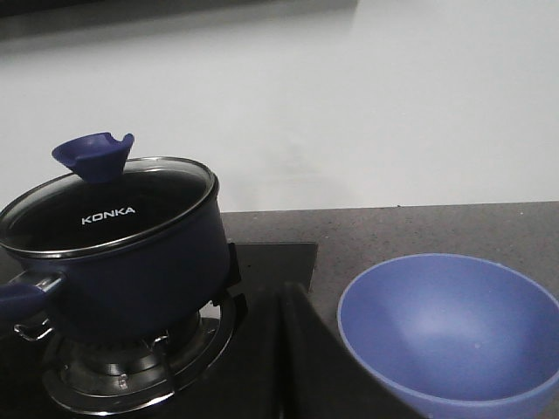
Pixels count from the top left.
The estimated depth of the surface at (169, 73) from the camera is 0.581 meters.
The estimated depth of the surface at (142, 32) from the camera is 0.564 meters.
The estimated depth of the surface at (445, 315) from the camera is 0.352 meters.
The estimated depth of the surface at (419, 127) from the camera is 0.559 meters.
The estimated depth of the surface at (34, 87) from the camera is 0.629 meters.
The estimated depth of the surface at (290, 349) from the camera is 0.085 meters.
